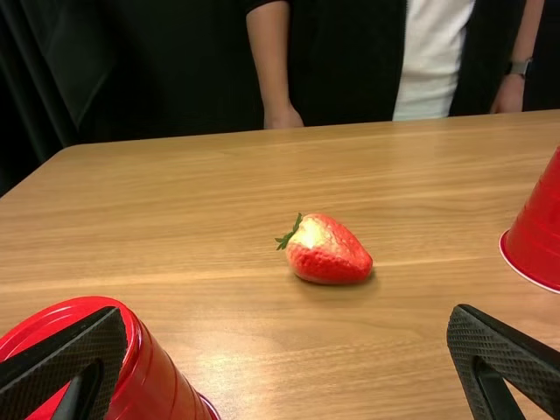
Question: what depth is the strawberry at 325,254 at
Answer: 27.8 cm

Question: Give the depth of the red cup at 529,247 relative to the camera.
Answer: 28.6 cm

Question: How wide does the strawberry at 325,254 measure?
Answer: 6.9 cm

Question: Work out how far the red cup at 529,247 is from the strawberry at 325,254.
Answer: 17.4 cm

